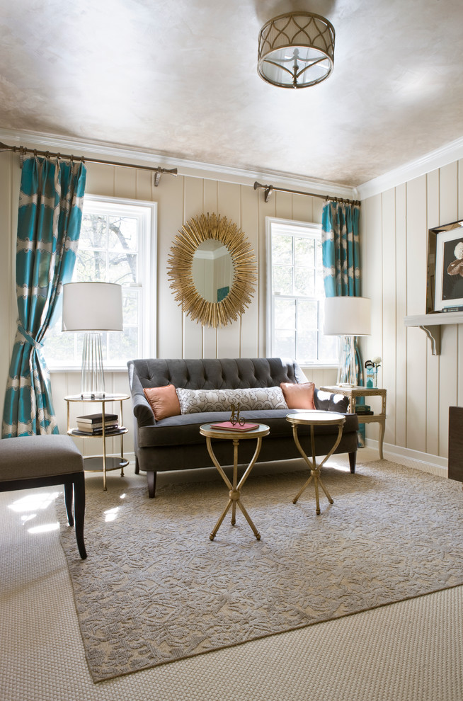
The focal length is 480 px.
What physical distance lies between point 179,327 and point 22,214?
159cm

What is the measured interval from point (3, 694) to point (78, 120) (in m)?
3.58

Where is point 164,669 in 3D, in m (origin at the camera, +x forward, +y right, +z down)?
(1.43, -0.20, 0.96)

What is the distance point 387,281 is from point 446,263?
773mm

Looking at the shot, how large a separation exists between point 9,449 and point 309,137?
10.7 feet

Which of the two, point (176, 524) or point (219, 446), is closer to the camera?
point (176, 524)

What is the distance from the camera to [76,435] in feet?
11.0

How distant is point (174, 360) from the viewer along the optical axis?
403 centimetres

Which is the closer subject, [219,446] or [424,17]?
[424,17]

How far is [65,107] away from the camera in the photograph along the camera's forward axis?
341cm

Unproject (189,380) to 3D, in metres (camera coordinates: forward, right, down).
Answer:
(3.98, -0.35, 0.25)

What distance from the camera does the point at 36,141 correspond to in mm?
3850

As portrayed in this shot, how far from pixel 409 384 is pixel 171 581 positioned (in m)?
3.12

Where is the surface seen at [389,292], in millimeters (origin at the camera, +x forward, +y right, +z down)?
(4680, 1558, -575)

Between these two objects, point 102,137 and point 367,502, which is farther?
point 102,137

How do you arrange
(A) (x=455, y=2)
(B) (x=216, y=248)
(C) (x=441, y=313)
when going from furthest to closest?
1. (B) (x=216, y=248)
2. (C) (x=441, y=313)
3. (A) (x=455, y=2)

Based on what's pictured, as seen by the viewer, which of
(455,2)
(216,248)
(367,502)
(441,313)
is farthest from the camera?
(216,248)

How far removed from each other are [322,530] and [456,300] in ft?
7.68

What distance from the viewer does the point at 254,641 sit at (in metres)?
1.57

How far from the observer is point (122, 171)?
418cm

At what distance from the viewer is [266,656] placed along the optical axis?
4.89 ft

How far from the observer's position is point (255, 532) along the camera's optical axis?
2.40m

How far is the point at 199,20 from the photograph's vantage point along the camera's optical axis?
8.19ft
